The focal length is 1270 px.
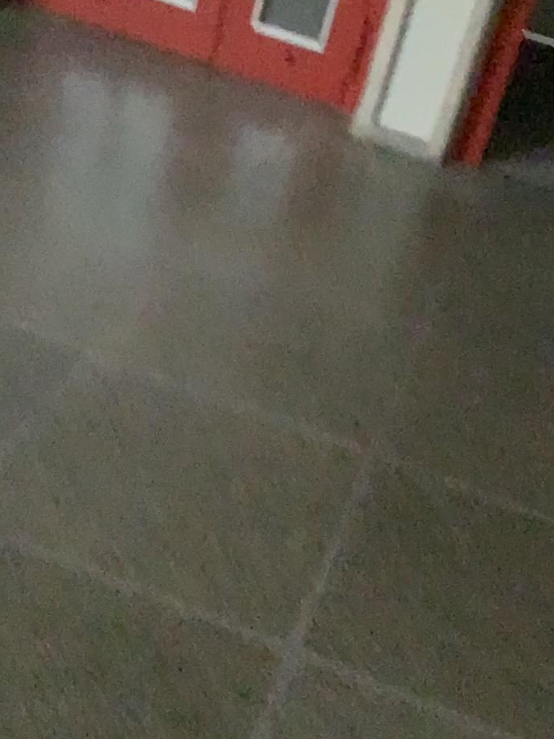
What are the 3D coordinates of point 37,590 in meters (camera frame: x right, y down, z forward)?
(-0.41, 0.38, 2.19)

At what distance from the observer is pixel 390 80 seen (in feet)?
15.1

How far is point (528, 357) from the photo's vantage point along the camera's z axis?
11.2 feet

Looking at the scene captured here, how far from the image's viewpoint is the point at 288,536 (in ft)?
8.16

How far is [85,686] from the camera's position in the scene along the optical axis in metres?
2.04

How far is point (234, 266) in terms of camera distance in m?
3.46

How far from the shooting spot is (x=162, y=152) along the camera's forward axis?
4.03 meters

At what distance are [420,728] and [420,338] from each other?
1.40 m

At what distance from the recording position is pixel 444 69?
440cm

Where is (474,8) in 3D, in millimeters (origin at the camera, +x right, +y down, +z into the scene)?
(680, -1240, 4299)

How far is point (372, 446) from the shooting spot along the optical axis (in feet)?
9.30

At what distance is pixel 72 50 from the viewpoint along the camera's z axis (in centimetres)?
468

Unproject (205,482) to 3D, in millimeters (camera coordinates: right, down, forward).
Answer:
(-145, 226, 2569)
